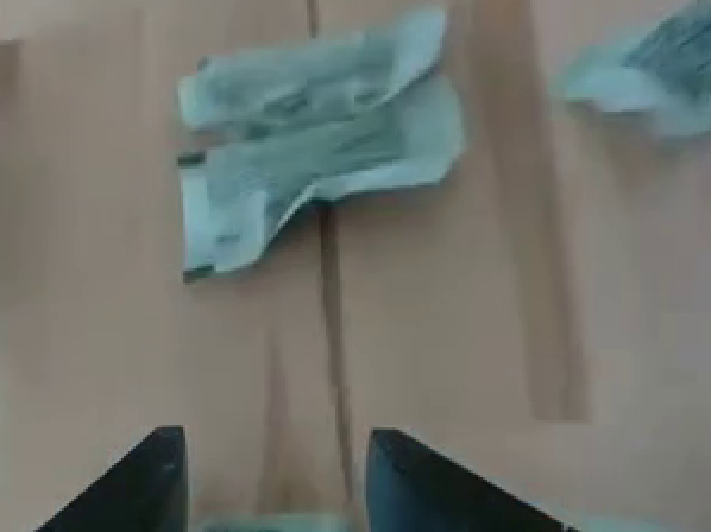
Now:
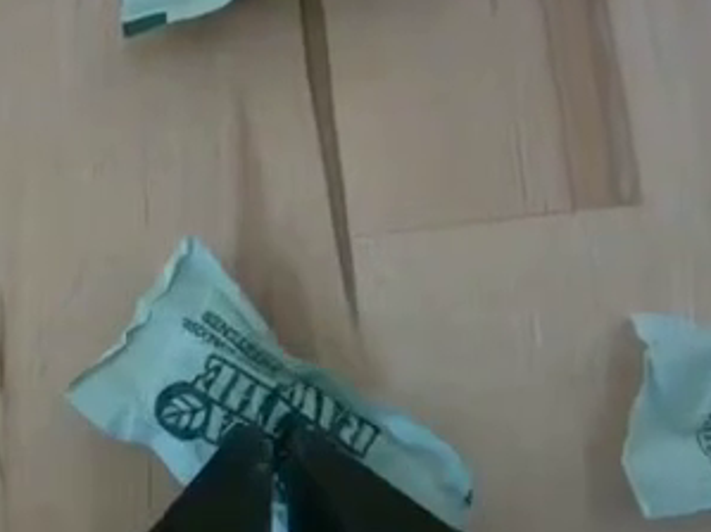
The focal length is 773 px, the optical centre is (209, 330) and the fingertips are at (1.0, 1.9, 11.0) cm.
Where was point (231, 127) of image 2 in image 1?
[265, 350]
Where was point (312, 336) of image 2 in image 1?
[319, 518]
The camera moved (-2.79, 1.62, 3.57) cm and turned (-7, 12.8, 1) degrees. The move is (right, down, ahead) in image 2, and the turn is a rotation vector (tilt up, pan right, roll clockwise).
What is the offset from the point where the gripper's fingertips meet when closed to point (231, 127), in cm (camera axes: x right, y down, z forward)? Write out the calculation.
Same point in image 1: (265, 350)
Lens distortion: small
With the camera's turn undone = (265, 350) rotated by (7, -12.8, -1) degrees = (90, 255)
Shift in x = 90 - 231 = -141 px
Pixels from centre = 90 - 209 = -119 px
Depth = (focal length * move right - pixels from centre * move ahead) / shift = (773 * (-2.79) - (-119) * 3.57) / (-141) = (-2156.67 - (-424.83)) / (-141) = -1731.84 / (-141) = 12.3 cm
Right of the camera = (x - centre x) * depth / focal length = (231 - 209) * 12.3 / 773 = 0.4 cm
Down from the camera = (y - centre y) * depth / focal length = (127 - 330) * 12.3 / 773 = -3.2 cm
Offset = (right, down, depth) - fingertips = (0.4, -3.2, 12.3) - (1.0, 1.9, 11.0) = (-0.6, -5.1, 1.3) cm
Between the fingers? no
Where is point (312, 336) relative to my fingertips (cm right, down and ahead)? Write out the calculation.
Same point in image 1: (319, 518)
Lens distortion: small
With the camera's turn undone = (319, 518) rotated by (7, -12.8, -1) degrees = (147, 419)
Shift in x = 147 - 312 = -165 px
Pixels from centre = 147 - 209 = -62 px
Depth = (focal length * move right - pixels from centre * move ahead) / shift = (773 * (-2.79) - (-62) * 3.57) / (-165) = (-2156.67 - (-221.34)) / (-165) = -1935.33 / (-165) = 11.7 cm
Right of the camera = (x - centre x) * depth / focal length = (312 - 209) * 11.7 / 773 = 1.6 cm
Down from the camera = (y - centre y) * depth / focal length = (336 - 330) * 11.7 / 773 = 0.1 cm
Offset = (right, down, depth) - fingertips = (1.6, 0.1, 11.7) - (1.0, 1.9, 11.0) = (0.6, -1.8, 0.7) cm
Between the fingers? maybe
